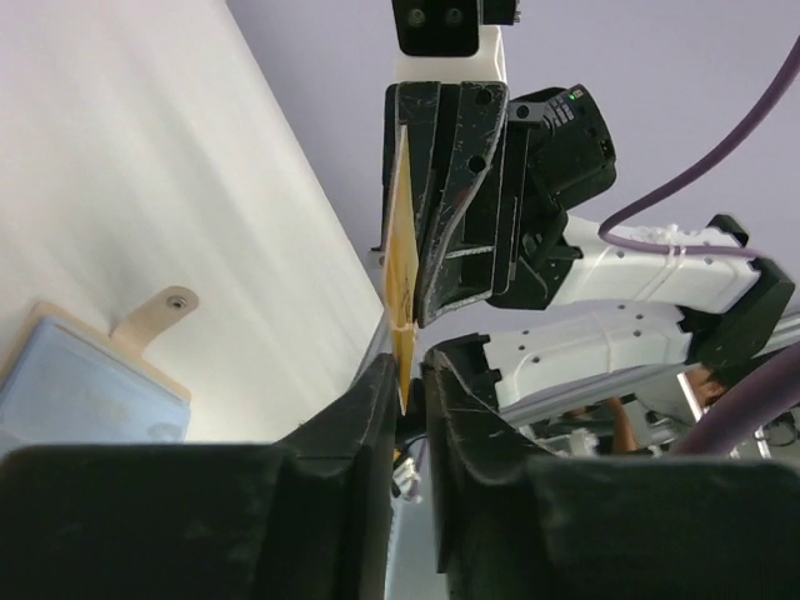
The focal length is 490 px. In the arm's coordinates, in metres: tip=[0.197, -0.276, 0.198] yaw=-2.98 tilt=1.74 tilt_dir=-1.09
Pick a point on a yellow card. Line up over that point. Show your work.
Yellow card: pixel (401, 263)
Going straight down, the gripper lands at: (12, 543)
Gap right in the picture ≈ -0.023 m, after correcting for the viewing angle (in raw pixels, the point is right of the landing spot)
Gap up in the picture ≈ 0.018 m
Picture right, in the arm's axes = (cos(yaw), sin(yaw)) = (cos(-2.98), sin(-2.98)) = (-0.987, -0.161)
Picture up, in the arm's axes = (-sin(yaw), cos(yaw)) = (0.161, -0.987)
Move = gap right × picture right + gap up × picture up = -0.023 × (-0.987, -0.161) + 0.018 × (0.161, -0.987) = (0.026, -0.014) m
Goal = tip + move = (0.197, -0.276) + (0.026, -0.014) = (0.223, -0.290) m
Distance to move = √(0.026² + (-0.014)²) = 0.030 m
Lined up already (within 0.02 m)? 0.030 ≥ 0.02, so no
